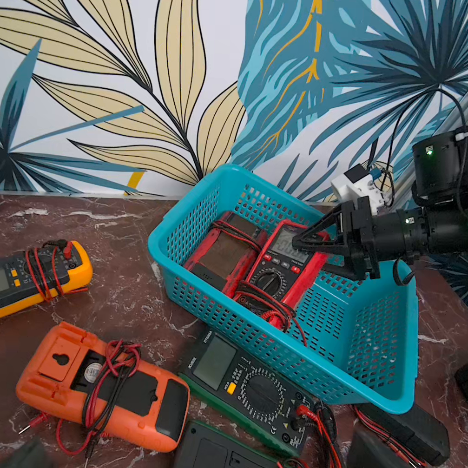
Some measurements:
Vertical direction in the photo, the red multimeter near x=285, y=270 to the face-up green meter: down.
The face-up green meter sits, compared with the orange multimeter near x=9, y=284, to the right in the photo.
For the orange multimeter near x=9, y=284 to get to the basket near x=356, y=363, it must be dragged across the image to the right.
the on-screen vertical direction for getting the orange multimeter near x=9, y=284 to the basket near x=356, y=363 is down
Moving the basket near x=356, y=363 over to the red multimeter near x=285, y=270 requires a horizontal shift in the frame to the left.
